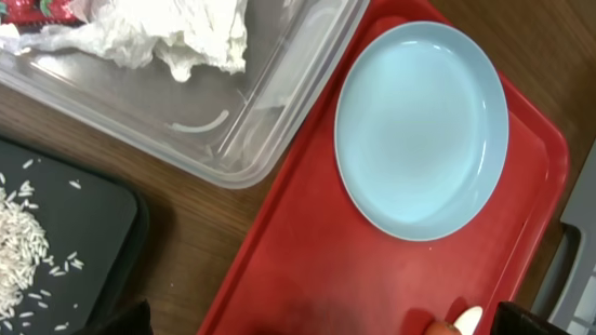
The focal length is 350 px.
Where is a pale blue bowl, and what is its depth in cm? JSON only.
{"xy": [423, 112], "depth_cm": 31.7}
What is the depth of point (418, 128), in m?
0.316
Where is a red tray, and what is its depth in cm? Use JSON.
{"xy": [334, 286], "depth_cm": 30.5}
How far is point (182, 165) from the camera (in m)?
0.241
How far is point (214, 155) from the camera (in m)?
0.249
